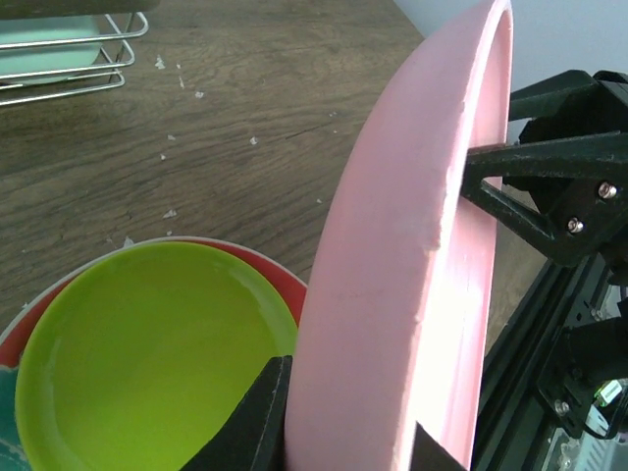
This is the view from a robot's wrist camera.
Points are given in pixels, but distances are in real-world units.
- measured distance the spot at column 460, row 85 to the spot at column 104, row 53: 35.9cm
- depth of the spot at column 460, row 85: 6.9cm
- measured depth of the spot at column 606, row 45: 55.7cm
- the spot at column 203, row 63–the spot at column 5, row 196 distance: 22.2cm
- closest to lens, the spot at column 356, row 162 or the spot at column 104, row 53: The spot at column 356, row 162
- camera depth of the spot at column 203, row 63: 38.5cm
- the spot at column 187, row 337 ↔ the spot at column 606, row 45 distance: 68.9cm
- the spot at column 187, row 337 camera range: 23.8cm
